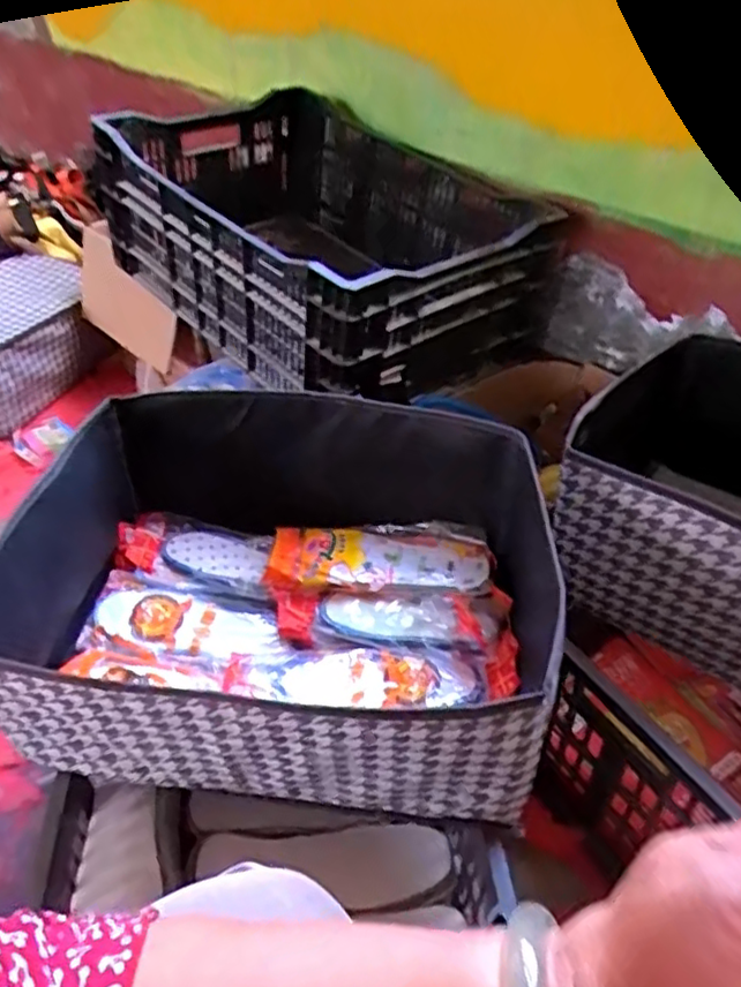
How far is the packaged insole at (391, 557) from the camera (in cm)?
71.9
